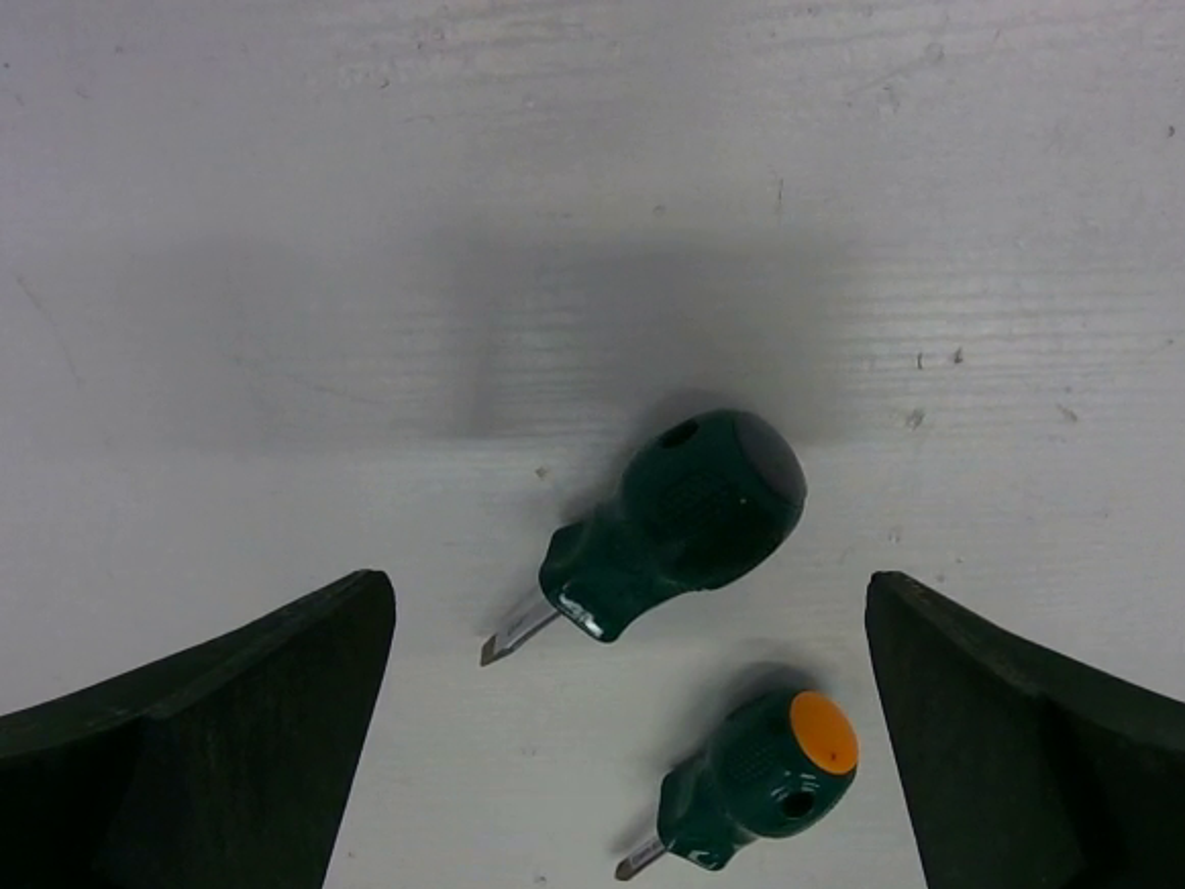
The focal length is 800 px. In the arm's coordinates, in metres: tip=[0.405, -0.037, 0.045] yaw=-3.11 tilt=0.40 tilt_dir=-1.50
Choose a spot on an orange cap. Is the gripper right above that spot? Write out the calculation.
Orange cap: pixel (825, 733)
Spot straight below the gripper: (629, 553)
Gap right in the image ≈ 0.045 m
Gap up in the image ≈ -0.056 m
Image right, in the arm's axes = (cos(yaw), sin(yaw)) = (cos(-3.11), sin(-3.11)) = (-1.000, -0.032)
Image up, in the arm's axes = (-sin(yaw), cos(yaw)) = (0.032, -1.000)
Move = gap right × image right + gap up × image up = 0.045 × (-1.000, -0.032) + (-0.056) × (0.032, -1.000) = (-0.047, 0.055) m
Target = tip + move = (0.405, -0.037) + (-0.047, 0.055) = (0.358, 0.018) m
Distance to move = √((-0.047)² + 0.055²) = 0.072 m
Lined up (within 0.02 m)? 0.072 ≥ 0.02, so no
